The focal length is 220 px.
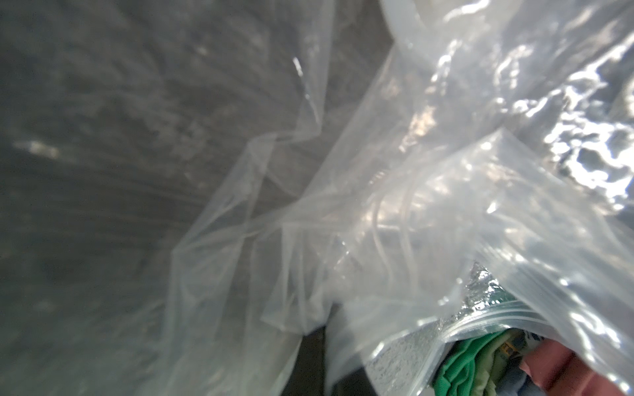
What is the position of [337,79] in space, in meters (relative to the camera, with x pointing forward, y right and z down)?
(0.063, 0.006, -0.030)

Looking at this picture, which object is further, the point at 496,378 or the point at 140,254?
the point at 496,378

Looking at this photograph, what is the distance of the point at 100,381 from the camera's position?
0.199 feet

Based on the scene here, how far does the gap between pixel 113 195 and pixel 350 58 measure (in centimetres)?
6.5

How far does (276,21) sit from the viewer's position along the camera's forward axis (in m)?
0.051

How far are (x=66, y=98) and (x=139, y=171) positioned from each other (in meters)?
0.015

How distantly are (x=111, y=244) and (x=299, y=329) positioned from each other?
6.5 cm

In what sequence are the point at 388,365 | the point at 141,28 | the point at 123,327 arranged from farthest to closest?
the point at 388,365 > the point at 123,327 > the point at 141,28

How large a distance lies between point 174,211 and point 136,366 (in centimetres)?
5.0

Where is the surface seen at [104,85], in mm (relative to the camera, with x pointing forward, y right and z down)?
(41, -40, -19)

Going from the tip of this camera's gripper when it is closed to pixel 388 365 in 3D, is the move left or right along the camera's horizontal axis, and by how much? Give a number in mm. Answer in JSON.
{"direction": "right", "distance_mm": 53}

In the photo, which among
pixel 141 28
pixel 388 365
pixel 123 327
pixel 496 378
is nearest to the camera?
pixel 141 28

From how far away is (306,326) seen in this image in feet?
0.265

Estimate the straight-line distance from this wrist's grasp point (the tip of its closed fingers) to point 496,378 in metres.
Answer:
0.336

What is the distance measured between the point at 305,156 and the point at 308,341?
5.6cm

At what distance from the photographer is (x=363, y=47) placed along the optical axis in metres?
0.062

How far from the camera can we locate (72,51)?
38 millimetres

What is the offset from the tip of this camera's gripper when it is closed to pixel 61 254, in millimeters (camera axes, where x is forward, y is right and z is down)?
(-50, -52, -39)

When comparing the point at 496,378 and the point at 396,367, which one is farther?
the point at 496,378

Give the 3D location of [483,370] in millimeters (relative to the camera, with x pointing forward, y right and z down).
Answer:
(275, 206, 207)

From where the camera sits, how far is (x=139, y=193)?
4.8cm

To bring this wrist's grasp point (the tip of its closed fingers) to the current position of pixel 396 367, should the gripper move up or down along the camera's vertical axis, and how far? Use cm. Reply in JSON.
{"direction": "down", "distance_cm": 8.0}

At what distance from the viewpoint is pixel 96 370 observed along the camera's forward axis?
6.0 centimetres

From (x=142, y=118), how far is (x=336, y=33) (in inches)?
1.97

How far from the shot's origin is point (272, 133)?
2.37 inches

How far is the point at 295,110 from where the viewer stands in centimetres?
6.0
